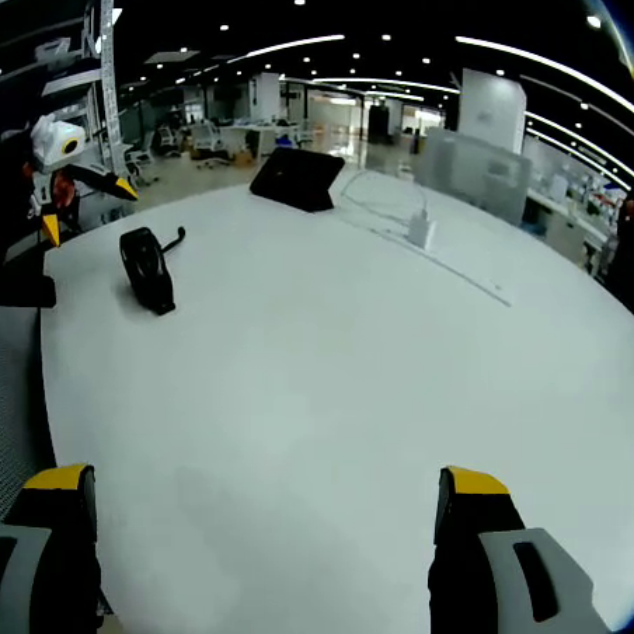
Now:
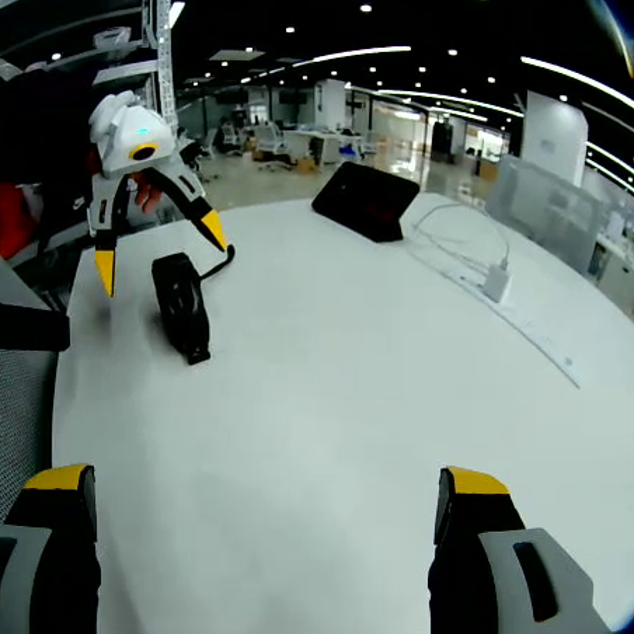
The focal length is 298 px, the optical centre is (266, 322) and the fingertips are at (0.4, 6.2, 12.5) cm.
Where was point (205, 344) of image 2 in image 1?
[170, 300]
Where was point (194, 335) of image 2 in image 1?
[160, 294]
